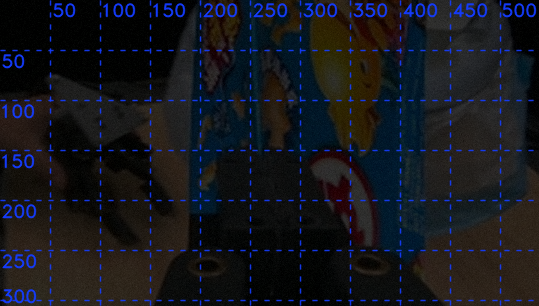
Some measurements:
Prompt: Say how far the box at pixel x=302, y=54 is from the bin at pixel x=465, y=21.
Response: about 0.232 metres

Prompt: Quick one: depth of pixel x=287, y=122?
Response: about 0.153 metres

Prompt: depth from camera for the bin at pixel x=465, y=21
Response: about 0.350 metres

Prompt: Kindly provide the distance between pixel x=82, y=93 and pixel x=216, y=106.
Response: about 0.280 metres

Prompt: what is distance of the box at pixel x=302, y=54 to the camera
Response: about 0.163 metres

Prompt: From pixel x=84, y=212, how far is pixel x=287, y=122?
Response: about 0.341 metres

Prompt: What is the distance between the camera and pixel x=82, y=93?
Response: about 0.396 metres

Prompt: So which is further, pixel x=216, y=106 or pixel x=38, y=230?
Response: pixel x=38, y=230

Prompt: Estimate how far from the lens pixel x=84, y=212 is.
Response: about 0.435 metres

